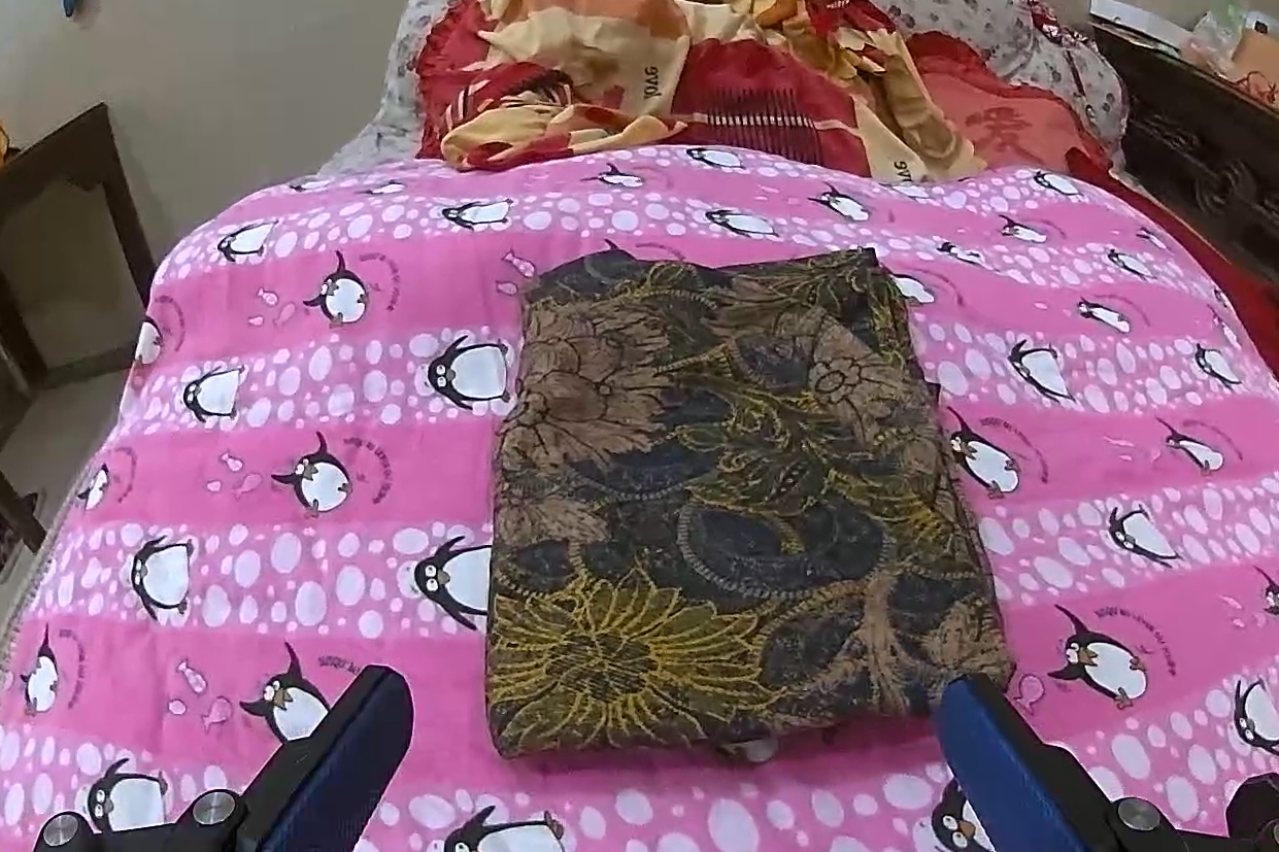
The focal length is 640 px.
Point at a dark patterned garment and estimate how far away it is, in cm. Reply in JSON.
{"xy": [737, 545], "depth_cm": 26.0}
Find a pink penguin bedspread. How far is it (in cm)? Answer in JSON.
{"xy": [279, 522], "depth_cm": 29.9}
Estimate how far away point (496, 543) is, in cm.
27.4
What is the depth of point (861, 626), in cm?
23.3
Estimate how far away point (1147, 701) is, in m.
0.236
